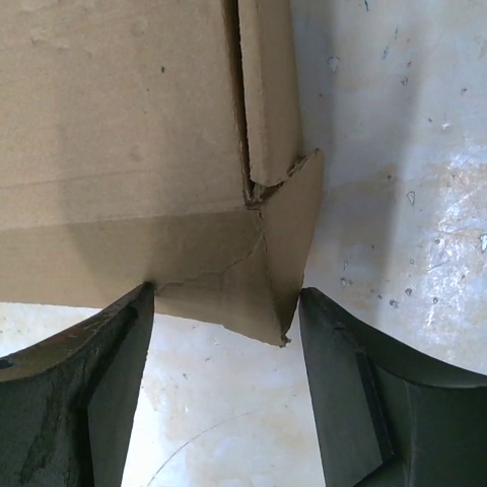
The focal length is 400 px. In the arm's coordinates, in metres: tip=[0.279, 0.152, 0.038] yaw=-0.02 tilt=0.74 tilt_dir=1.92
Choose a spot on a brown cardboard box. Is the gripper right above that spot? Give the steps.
Brown cardboard box: pixel (105, 146)
Going straight down, the gripper lands at: (222, 300)
Gap right in the image: about -0.027 m
Gap up in the image: about 0.054 m
Image right, in the arm's axes = (cos(yaw), sin(yaw)) = (cos(-0.02), sin(-0.02)) = (1.000, -0.020)
Image up, in the arm's axes = (-sin(yaw), cos(yaw)) = (0.020, 1.000)
Move = gap right * image right + gap up * image up = -0.027 * (1.000, -0.020) + 0.054 * (0.020, 1.000) = (-0.026, 0.055) m
New position = tip + move = (0.279, 0.152) + (-0.026, 0.055) = (0.253, 0.207) m
Distance to move = sqrt((-0.026)^2 + 0.055^2) = 0.061 m
Lined up (within 0.02 m)? 0.061 >= 0.02, so no
